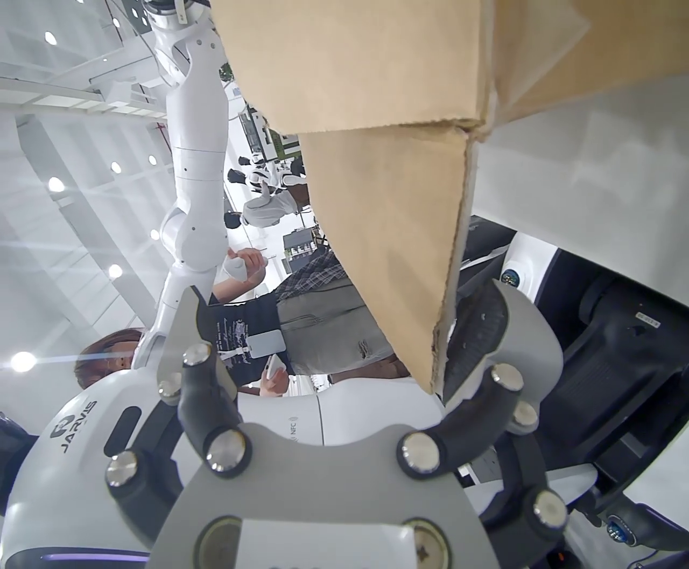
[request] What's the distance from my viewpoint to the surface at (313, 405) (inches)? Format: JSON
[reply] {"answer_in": 14.2}
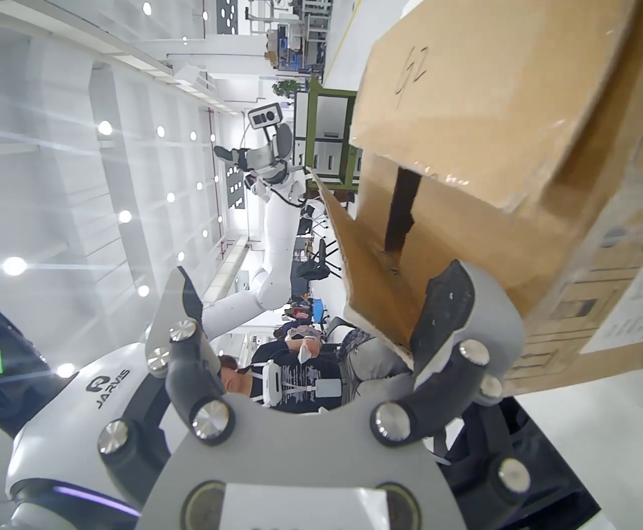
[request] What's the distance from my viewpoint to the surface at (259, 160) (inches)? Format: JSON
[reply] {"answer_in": 18.4}
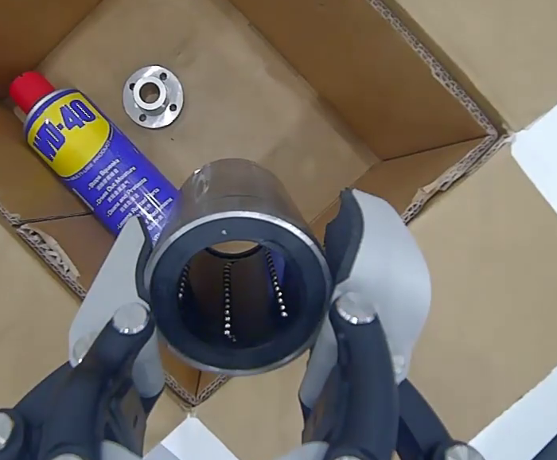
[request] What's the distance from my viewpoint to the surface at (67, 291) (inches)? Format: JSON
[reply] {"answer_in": 7.8}
